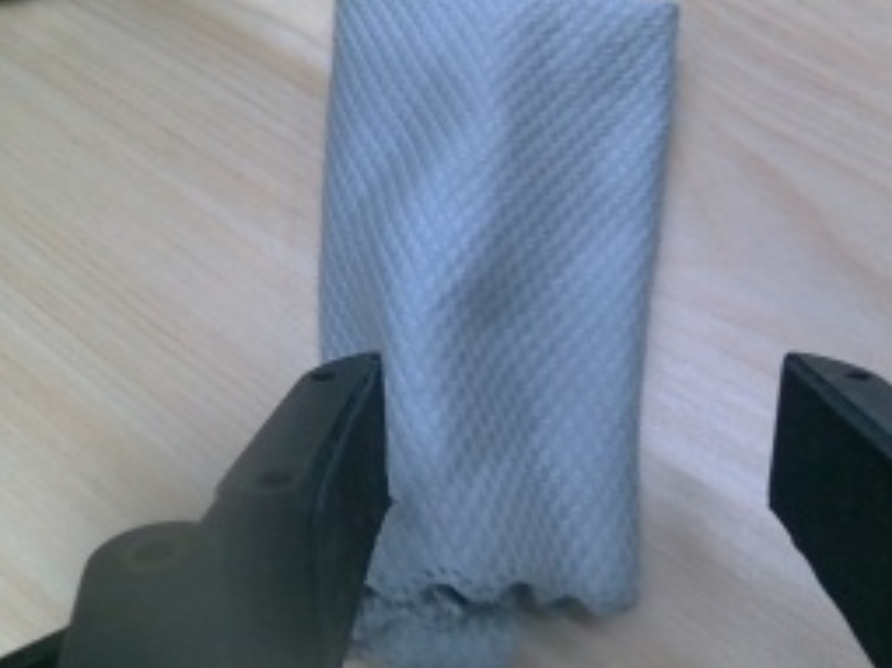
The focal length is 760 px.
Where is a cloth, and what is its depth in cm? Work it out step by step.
Location: (501, 92)
Edges: (324, 321), (642, 344)
Size in the image = sqrt((642 - 324)^2 + (344 - 321)^2) = 319 px
True size ≈ 6.3 cm
Distance from the camera = focal length * true size / size in the image = 760 * 6.3 / 319 = 15.0 cm
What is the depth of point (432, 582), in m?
0.11
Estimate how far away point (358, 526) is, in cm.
8.5
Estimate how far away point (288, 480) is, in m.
0.07
